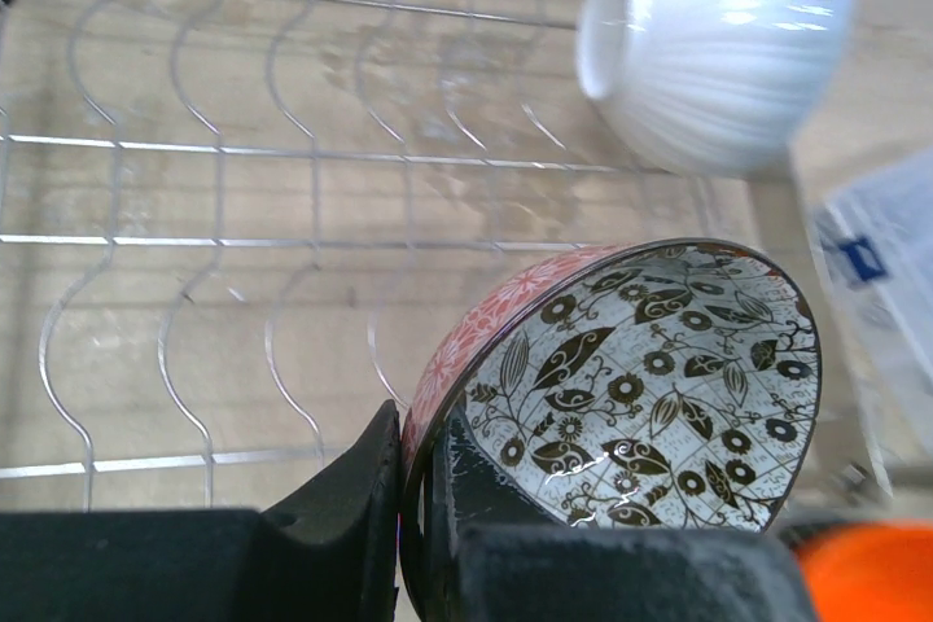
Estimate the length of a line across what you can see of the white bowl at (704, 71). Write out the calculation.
Physical span ≈ 9.3 cm
Edges: (582, 87), (824, 87)
Span in the image = 824 - 582 = 242 px
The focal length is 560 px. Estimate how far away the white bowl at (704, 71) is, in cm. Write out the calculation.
Distance = focal length × physical span / span in the image = 560 × 9.3 / 242 = 21.5 cm
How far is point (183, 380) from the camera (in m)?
0.243
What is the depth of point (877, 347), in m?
0.315
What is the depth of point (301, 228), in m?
0.274
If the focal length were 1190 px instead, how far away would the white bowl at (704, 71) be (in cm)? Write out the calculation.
Distance = focal length × physical span / span in the image = 1190 × 9.3 / 242 = 45.7 cm
